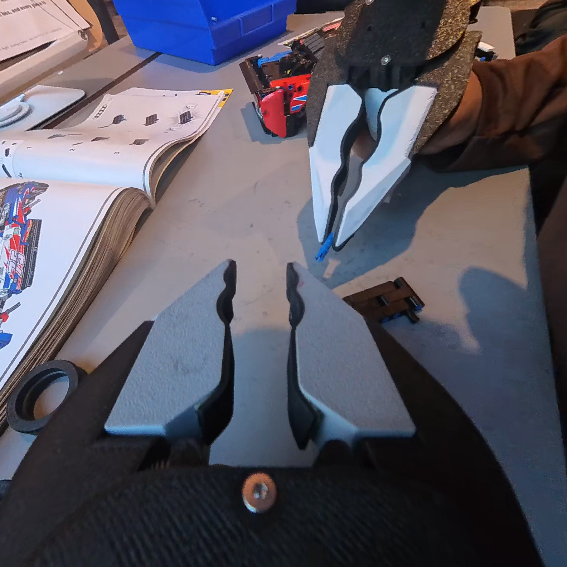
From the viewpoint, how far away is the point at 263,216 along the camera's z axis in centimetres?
26.0

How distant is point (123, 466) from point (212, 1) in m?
0.871

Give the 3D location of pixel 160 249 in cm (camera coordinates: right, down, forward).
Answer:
(-10.9, -3.0, 24.4)

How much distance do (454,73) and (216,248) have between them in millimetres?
188

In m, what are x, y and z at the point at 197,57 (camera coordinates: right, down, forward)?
(-0.154, -0.394, 0.502)

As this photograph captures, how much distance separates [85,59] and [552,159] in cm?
79.4

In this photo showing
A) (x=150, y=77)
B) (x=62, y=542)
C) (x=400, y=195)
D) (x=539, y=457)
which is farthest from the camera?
(x=150, y=77)

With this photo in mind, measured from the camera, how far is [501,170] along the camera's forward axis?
10.81 inches

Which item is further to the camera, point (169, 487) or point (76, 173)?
point (76, 173)

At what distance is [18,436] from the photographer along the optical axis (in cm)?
15.7

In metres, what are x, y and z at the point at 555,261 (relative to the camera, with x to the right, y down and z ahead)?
(0.167, -0.013, 0.193)

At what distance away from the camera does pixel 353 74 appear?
0.190 m

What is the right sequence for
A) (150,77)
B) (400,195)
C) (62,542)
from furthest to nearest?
(150,77) > (400,195) > (62,542)

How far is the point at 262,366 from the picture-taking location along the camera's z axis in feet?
0.584

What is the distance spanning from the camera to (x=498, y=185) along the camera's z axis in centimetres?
26.4

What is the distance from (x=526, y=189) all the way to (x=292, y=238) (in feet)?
0.649

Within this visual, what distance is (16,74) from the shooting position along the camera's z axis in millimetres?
324

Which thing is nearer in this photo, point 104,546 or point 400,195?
point 104,546

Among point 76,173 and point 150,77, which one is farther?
point 150,77

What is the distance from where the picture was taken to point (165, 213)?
0.892 feet

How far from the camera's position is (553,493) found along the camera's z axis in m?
0.138

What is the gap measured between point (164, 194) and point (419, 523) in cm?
31.2

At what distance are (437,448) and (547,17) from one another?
4.293ft
